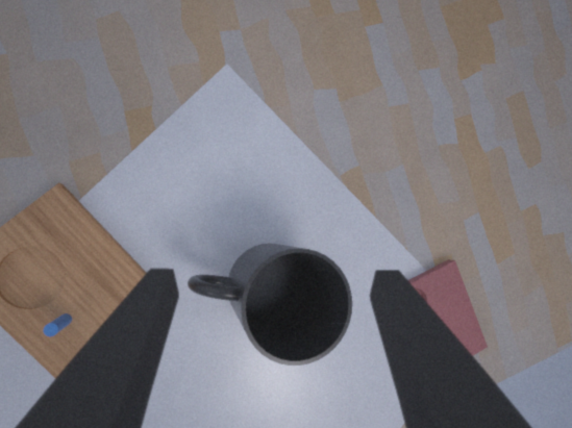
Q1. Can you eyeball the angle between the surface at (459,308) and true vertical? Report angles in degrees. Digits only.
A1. 90

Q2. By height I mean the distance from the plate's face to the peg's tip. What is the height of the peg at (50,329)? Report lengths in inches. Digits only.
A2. 1.2

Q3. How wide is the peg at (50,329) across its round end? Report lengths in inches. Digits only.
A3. 0.4

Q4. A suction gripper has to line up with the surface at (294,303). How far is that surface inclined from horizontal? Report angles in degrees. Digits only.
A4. 1

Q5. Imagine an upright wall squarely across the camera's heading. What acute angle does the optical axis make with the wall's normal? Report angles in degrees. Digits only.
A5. 74

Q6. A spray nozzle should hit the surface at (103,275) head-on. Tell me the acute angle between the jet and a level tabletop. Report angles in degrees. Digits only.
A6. 90

